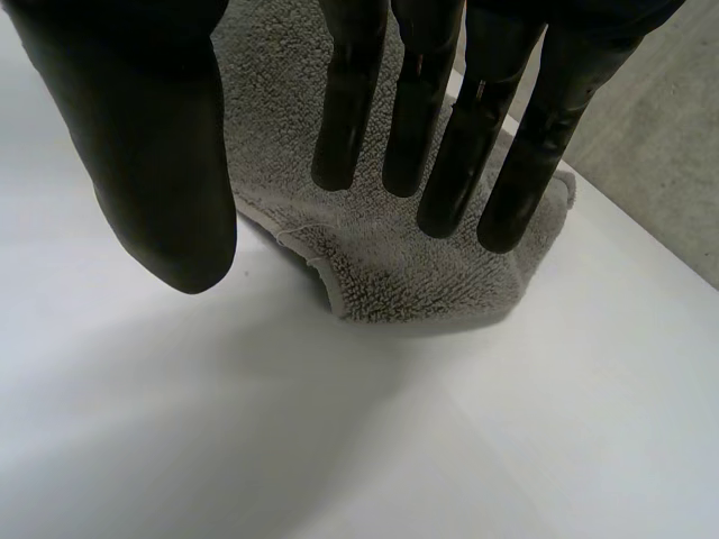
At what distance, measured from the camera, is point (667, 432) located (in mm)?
271

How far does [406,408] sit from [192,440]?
8.9 centimetres

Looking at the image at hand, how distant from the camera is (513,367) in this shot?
0.241 metres

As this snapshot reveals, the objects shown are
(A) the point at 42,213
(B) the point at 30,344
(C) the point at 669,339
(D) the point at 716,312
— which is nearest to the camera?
(B) the point at 30,344

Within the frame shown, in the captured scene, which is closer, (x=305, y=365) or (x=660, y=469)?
(x=305, y=365)

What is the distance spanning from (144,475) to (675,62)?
2.331ft

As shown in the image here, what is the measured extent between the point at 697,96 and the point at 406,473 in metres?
0.624

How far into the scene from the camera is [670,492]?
233 mm

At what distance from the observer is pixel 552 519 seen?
18.7 cm

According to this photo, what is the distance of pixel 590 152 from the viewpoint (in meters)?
0.643

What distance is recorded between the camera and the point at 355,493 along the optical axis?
0.530ft

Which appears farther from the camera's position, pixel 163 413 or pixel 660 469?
pixel 660 469

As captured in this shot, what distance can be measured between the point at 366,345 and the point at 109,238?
0.126 metres

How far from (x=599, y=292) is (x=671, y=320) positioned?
9.7 centimetres

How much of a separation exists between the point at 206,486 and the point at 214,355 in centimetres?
4.9

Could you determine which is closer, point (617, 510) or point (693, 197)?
point (617, 510)

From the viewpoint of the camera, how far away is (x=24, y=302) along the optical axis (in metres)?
0.164

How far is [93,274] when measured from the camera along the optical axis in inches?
7.11

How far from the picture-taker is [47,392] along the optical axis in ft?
0.481

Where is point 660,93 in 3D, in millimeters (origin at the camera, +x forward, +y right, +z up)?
(573, 398, 225)

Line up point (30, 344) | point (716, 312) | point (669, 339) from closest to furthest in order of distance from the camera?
point (30, 344), point (669, 339), point (716, 312)

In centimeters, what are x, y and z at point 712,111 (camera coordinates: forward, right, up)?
(53.9, 43.9, 18.9)

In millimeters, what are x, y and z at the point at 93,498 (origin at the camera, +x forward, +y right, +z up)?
(132, -79, -70)
